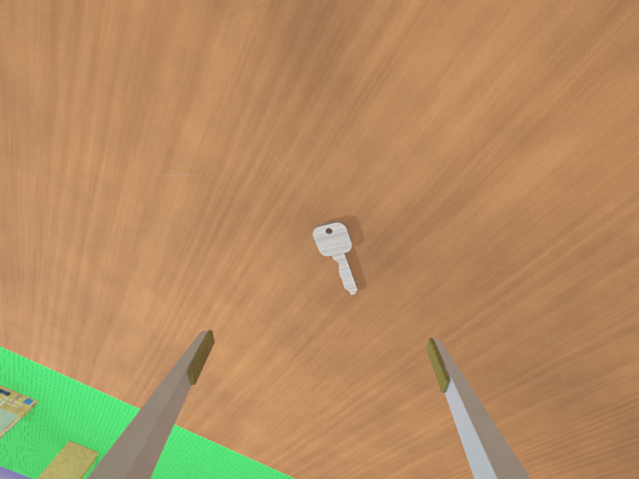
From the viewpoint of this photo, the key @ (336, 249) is 6 in away.
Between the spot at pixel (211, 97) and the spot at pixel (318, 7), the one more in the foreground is the spot at pixel (318, 7).
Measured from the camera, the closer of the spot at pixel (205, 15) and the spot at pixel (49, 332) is the spot at pixel (205, 15).
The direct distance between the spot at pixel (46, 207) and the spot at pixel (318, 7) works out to 8 in.
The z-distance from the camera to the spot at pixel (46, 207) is 8 in.
